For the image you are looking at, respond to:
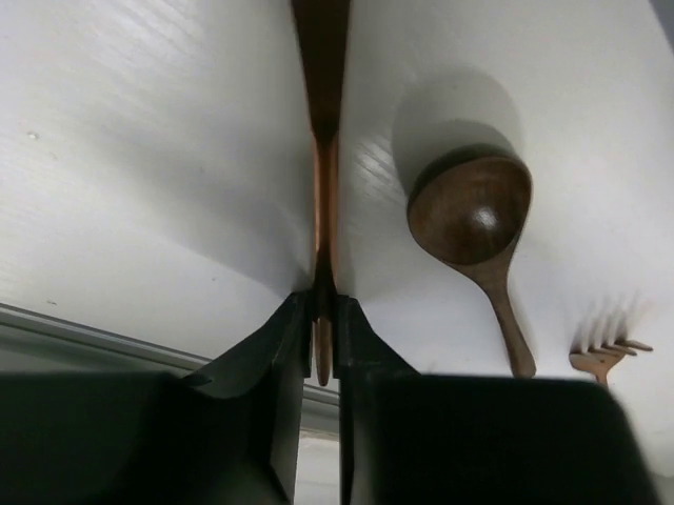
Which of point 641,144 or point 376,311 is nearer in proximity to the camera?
point 641,144

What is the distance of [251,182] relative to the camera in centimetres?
10.7

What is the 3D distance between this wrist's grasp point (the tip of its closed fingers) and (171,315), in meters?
0.054

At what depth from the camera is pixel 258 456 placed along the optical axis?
0.062 metres

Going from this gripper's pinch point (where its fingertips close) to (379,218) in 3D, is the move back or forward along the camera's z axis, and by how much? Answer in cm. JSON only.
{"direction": "back", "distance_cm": 2.9}

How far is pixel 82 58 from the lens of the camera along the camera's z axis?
8.0cm

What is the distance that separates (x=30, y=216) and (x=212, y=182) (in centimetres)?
5.1

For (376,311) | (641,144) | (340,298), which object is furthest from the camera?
(376,311)

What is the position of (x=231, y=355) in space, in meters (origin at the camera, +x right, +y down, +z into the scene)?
(-0.023, 0.022, 0.090)

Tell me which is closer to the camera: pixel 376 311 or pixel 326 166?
pixel 326 166

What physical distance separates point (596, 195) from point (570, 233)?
0.63 inches

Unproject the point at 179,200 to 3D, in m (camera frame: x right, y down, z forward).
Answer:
(-0.042, -0.015, 0.110)

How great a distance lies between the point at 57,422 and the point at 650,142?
0.443 feet

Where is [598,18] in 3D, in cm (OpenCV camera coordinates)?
(5.3, -4.8, 8.2)

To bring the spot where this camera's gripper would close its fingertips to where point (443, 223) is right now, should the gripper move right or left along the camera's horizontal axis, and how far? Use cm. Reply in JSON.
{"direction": "right", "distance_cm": 3.3}

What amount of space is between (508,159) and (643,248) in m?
0.084

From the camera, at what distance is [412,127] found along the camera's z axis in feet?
0.322

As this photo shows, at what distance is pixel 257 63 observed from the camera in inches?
3.31

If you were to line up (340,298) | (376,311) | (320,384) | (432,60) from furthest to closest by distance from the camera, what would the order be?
(320,384), (376,311), (340,298), (432,60)

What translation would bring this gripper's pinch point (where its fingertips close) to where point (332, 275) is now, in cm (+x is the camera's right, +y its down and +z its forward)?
(0.5, -1.1, -1.5)

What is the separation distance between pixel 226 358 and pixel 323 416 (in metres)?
0.167

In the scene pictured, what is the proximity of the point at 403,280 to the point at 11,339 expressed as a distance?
14.9 cm

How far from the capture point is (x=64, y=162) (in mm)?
98

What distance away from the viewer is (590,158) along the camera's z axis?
109mm

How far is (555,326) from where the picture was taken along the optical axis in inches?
7.08

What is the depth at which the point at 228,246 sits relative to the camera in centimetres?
12.5

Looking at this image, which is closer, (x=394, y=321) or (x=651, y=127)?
(x=651, y=127)
